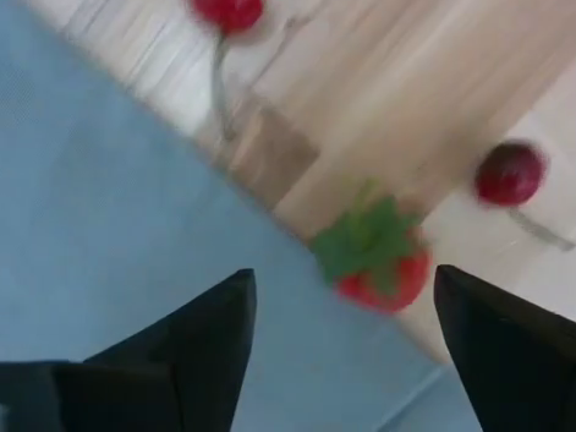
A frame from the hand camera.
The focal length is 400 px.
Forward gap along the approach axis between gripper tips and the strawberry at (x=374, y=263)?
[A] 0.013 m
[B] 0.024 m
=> B
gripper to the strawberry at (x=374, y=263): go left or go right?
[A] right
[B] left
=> A
